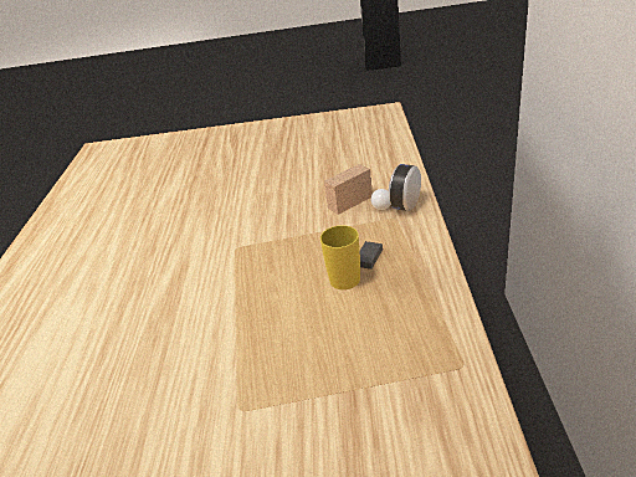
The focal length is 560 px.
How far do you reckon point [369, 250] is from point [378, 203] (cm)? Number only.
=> 13.4
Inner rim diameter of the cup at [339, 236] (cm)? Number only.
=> 5.7
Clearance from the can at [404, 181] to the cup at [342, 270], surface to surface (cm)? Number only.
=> 16.3
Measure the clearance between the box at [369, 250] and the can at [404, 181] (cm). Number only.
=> 10.1
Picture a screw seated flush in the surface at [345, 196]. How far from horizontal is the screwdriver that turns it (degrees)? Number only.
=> 0
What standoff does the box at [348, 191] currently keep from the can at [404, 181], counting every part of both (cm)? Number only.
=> 5.8
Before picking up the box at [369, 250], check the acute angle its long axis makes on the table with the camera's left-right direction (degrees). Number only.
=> 65
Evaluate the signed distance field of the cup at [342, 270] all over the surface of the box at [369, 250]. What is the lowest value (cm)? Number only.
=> 1.0
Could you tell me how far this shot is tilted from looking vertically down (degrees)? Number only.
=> 55
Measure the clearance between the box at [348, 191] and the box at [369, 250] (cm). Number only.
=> 12.2
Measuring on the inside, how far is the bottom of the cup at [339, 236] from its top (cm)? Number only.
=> 8.1
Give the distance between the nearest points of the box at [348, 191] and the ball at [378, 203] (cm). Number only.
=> 2.5
